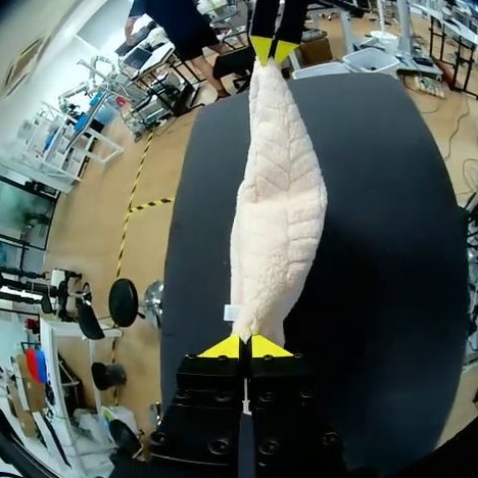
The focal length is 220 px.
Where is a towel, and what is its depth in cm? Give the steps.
Location: (277, 202)
Endpoints: (237, 197), (325, 208)
Apparent size = sqrt((325 - 237)**2 + (208 - 197)**2) = 89 px
True size ~ 6.0 cm
Distance = focal length * true size / apparent size = 220 * 6.0 / 89 = 14.8 cm
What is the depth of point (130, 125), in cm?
213.3
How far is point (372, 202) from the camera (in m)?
0.346
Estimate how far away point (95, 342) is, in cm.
162.4
